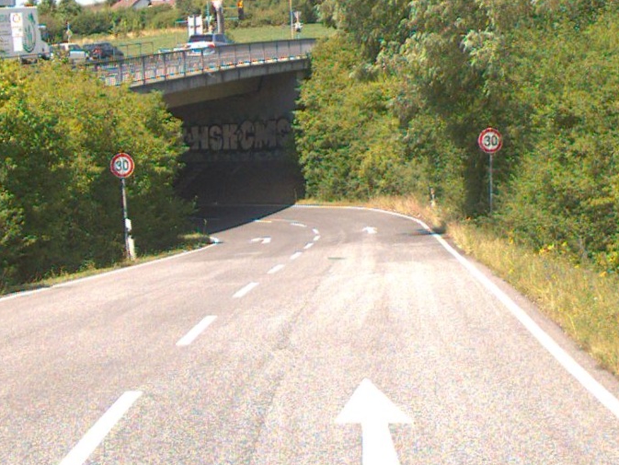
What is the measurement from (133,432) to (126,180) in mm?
31807

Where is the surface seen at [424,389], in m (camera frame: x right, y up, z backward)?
(0.83, -1.08, -10.77)

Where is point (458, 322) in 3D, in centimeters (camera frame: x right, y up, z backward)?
(152, -87, -1515)

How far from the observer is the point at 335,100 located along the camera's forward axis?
70774 mm

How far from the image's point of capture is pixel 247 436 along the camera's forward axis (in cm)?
888

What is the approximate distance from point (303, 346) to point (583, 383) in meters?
3.33

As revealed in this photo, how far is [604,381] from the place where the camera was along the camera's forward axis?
1109 centimetres

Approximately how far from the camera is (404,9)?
36.3 meters

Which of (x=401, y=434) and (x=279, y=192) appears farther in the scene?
(x=279, y=192)

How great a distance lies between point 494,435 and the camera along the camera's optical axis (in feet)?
29.0

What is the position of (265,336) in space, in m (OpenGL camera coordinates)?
(-0.43, -0.96, -14.49)

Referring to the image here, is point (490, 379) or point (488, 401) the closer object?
point (488, 401)

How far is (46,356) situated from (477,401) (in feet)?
14.5

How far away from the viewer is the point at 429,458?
8183 mm

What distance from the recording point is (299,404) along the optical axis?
1013 centimetres

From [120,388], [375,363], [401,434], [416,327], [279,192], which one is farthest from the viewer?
[279,192]

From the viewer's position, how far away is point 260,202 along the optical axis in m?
72.2

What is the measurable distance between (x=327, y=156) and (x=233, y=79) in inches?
249

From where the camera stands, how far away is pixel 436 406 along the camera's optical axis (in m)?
9.88

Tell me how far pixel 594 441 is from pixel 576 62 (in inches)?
616

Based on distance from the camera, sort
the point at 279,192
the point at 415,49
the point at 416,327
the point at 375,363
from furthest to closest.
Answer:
the point at 279,192
the point at 415,49
the point at 416,327
the point at 375,363

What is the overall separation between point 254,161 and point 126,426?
7056 cm

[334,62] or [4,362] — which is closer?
[4,362]
